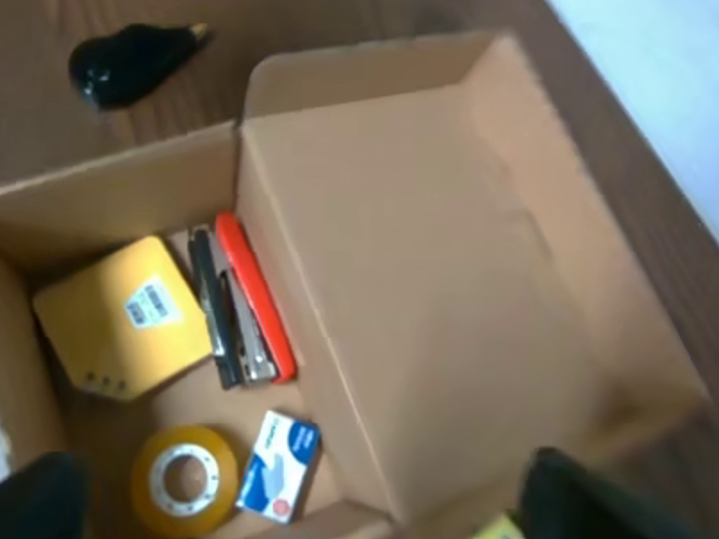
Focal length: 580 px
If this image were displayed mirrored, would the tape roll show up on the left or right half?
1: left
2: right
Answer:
2
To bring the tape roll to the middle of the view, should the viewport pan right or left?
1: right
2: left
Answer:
2
